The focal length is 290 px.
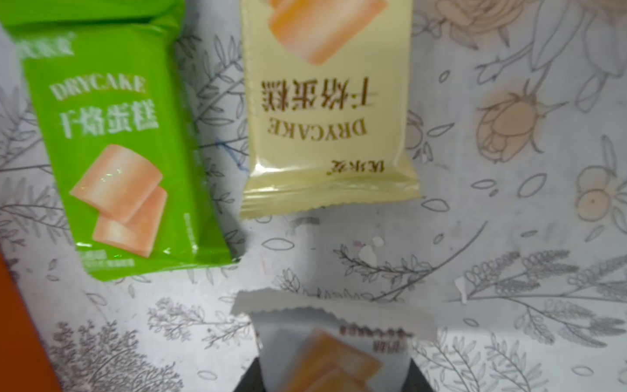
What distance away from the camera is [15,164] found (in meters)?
0.109

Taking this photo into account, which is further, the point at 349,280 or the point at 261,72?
the point at 349,280

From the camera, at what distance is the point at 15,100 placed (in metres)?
0.104

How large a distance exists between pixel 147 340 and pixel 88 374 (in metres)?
0.033

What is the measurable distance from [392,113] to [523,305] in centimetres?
8.1

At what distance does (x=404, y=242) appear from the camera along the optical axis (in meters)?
0.099

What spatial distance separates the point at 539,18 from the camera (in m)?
0.080

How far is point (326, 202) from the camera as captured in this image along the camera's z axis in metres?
0.083

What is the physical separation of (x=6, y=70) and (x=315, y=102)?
10.3 centimetres

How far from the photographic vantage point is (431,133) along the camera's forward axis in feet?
0.296

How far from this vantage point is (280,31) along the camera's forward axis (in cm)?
7.6

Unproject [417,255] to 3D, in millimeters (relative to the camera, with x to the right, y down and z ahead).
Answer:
(36, 19, 99)

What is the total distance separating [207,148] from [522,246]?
0.360ft

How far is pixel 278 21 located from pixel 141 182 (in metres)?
0.058

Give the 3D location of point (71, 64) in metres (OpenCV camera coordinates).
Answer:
(-0.064, -0.033, 0.084)

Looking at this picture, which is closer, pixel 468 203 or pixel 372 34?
pixel 372 34

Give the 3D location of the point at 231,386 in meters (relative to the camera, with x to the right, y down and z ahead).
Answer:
(-0.032, 0.071, 0.118)

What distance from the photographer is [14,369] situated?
0.380ft

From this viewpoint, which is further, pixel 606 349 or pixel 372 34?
pixel 606 349

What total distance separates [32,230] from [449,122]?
0.152 metres

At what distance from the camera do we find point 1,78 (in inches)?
4.05
